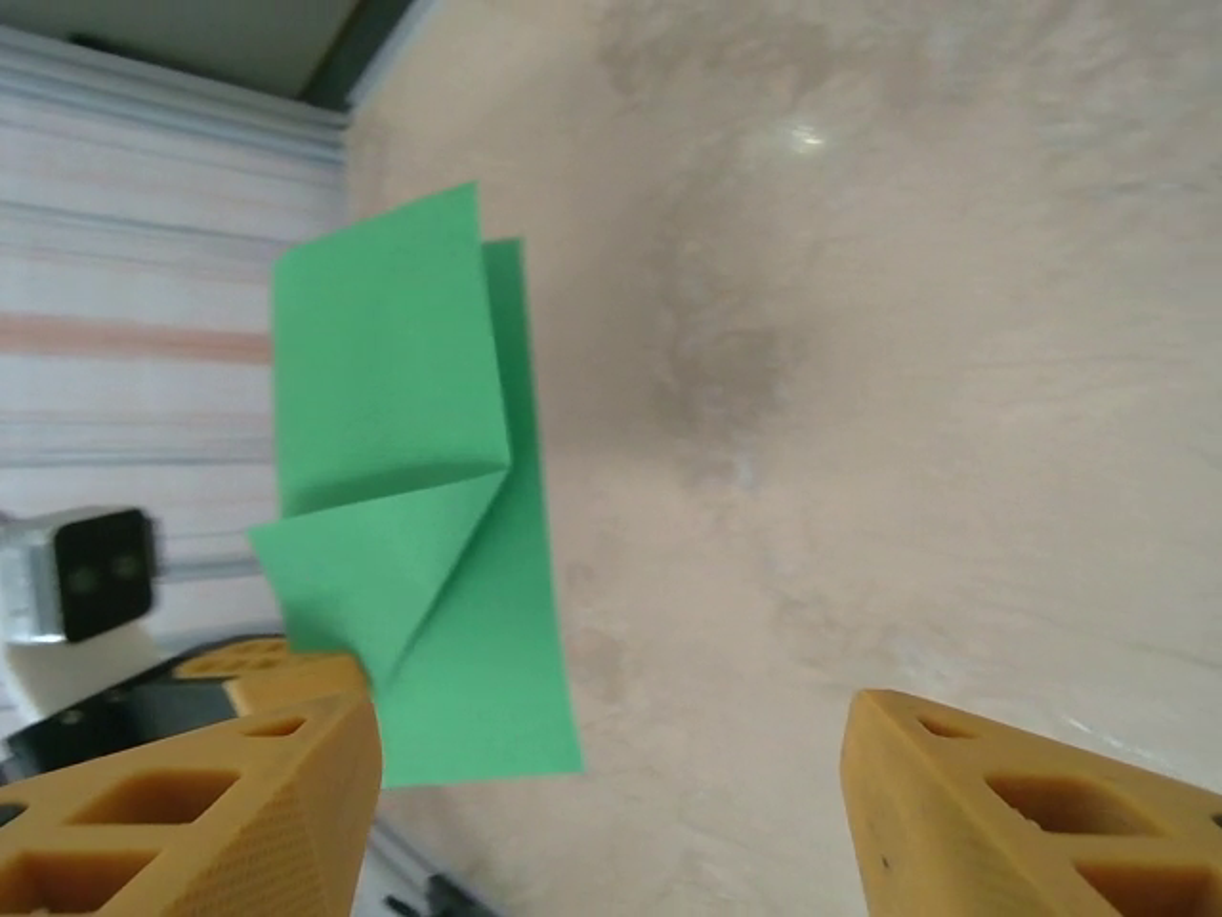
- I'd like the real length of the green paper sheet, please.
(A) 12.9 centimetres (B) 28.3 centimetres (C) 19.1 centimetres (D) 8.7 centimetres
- (C)
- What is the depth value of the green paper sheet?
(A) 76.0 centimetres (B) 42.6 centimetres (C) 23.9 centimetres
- (C)
